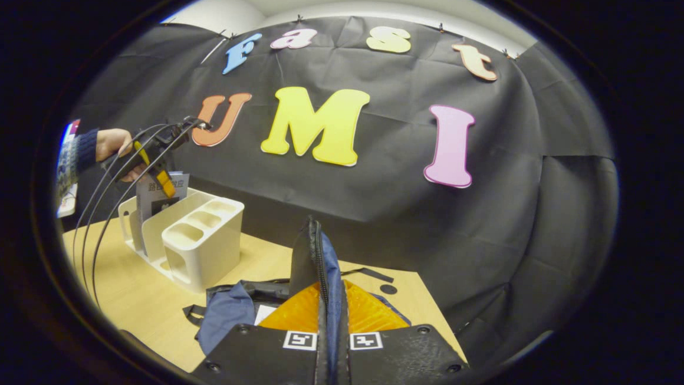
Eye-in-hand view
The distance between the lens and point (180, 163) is 68.7 cm.
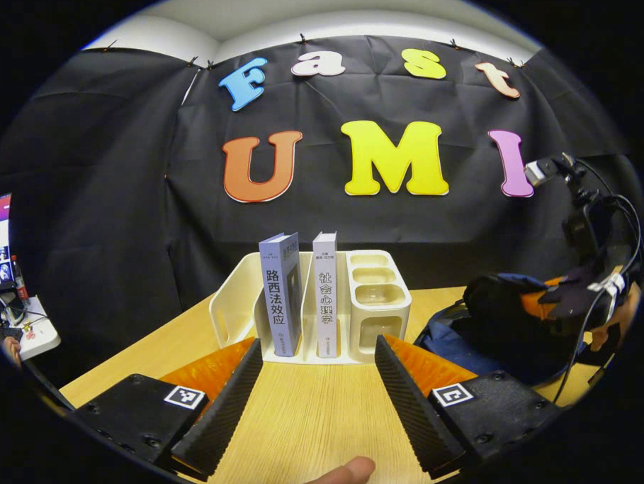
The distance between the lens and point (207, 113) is 72.6 cm.
